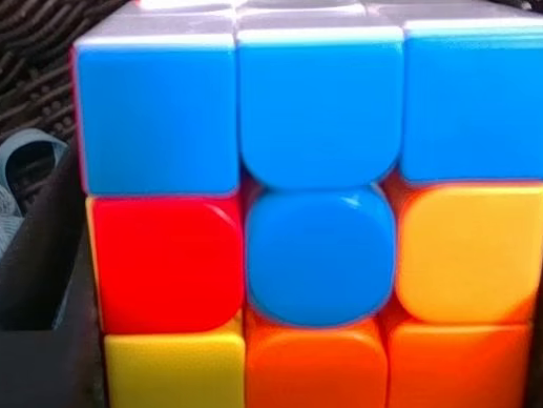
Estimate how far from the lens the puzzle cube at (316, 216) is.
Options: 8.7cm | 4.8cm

8.7cm

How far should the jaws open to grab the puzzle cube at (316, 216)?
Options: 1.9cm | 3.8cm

1.9cm

